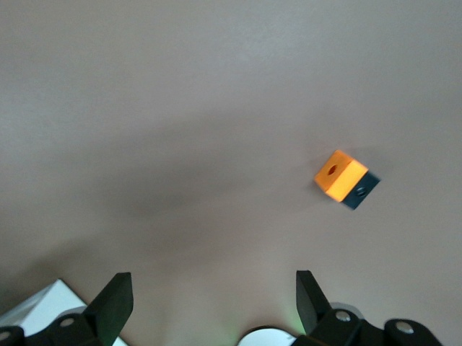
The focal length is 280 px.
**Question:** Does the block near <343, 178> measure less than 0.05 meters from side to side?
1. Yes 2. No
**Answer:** 2.

